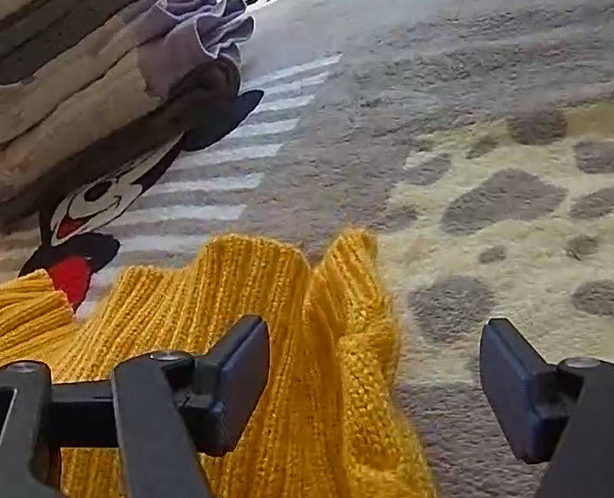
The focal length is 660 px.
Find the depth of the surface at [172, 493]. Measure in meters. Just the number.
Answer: 0.066
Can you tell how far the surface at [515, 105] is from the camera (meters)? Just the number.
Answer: 0.279
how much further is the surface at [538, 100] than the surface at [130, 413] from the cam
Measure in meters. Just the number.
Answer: 0.191
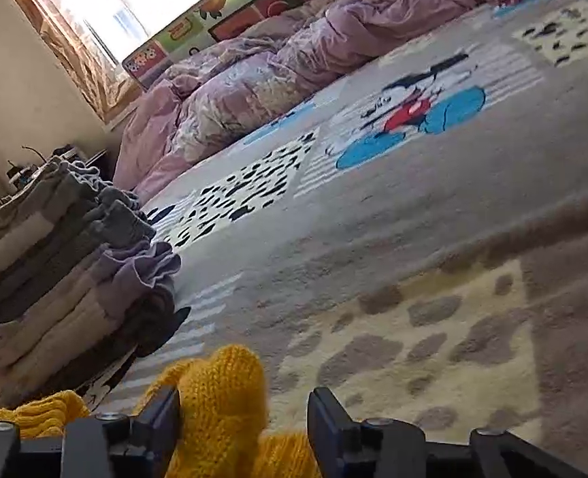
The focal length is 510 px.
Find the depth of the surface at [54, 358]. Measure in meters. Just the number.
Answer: 0.436
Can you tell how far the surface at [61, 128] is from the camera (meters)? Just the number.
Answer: 2.003
